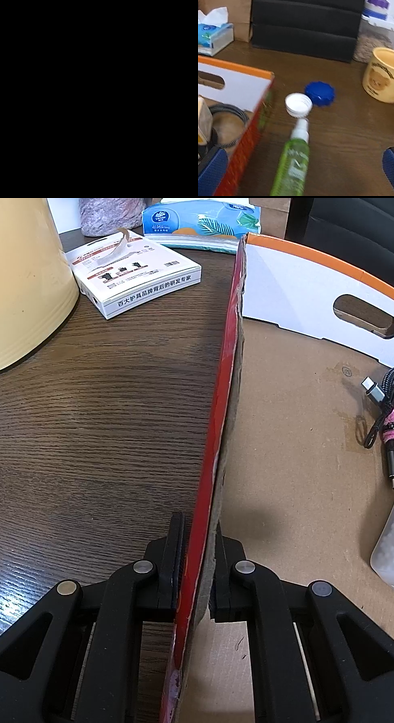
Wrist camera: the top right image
Prompt: Would you mind estimating how wide the blue cap at (319,93) is? In mm, please. A rough figure will do.
Response: 54

Prompt: Please compare the white cap at (298,104) and the green spray bottle at (291,169) and say which is nearer to the camera.
Response: green spray bottle

Prompt: What's the z-distance of the yellow mug at (392,75) from the camera? In mm, please. A rough figure will do.
Response: 305

Prompt: Measure how far the green spray bottle at (291,169) and the blue cap at (319,93) are from each other. In mm, please. A rough figure will do.
Response: 154

Prompt: Can you tell how far the blue cap at (319,93) is from the camera? In mm, please. A rough figure will do.
Response: 310

Prompt: Distance from the yellow mug at (392,75) to the white cap at (298,104)? In mm, please. A rough figure will do.
Response: 172

